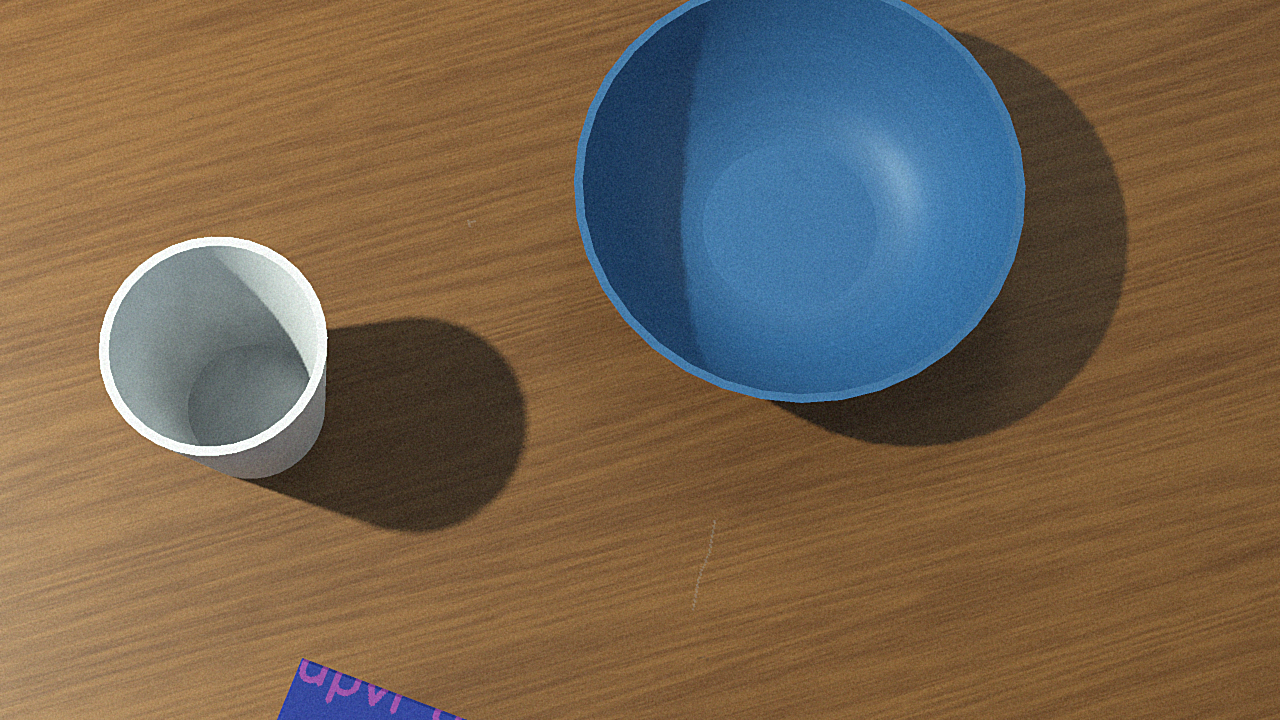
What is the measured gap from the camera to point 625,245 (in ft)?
2.696

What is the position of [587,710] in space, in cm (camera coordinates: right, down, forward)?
(-1.8, 12.2, 80.2)

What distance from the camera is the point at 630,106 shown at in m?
0.825

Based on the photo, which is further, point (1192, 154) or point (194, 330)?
point (1192, 154)

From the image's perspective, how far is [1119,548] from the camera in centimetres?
81.9

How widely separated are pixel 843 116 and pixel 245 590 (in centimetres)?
27.6

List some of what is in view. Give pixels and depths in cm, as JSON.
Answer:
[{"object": "cup", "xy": [219, 356], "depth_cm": 83.0}]

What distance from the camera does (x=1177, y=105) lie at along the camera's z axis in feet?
2.832

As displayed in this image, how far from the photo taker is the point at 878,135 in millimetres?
849

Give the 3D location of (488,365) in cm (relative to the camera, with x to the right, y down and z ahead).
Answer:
(-5.5, 0.2, 83.4)

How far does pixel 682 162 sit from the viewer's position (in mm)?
847

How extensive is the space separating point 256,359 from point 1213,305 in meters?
0.347

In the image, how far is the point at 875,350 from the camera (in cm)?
81.7

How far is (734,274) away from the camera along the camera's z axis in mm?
840

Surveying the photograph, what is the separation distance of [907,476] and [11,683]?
32.2cm

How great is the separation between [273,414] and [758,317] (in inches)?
6.97

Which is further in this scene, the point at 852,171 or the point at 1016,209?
the point at 852,171

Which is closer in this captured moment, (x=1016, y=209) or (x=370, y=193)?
(x=1016, y=209)
